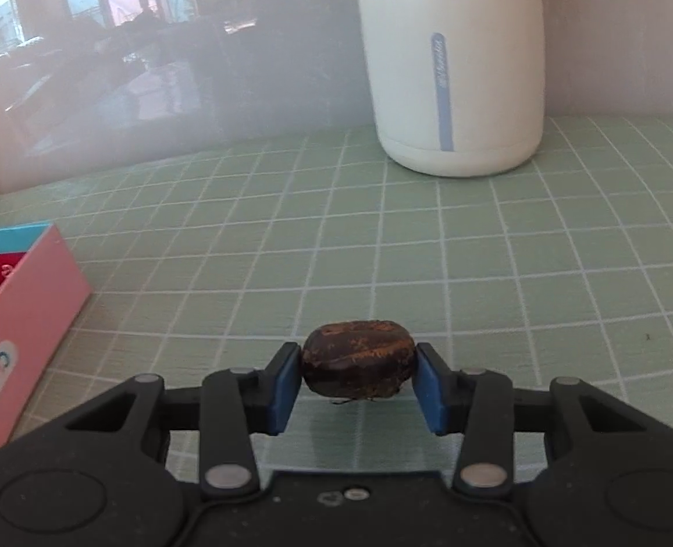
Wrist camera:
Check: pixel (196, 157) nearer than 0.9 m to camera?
yes

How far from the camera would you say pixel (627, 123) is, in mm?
308 mm

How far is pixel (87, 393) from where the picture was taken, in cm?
20.1 cm

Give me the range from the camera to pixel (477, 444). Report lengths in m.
0.066 m

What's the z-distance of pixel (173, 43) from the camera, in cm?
37.5 cm

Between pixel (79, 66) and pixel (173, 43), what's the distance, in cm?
13.9 cm

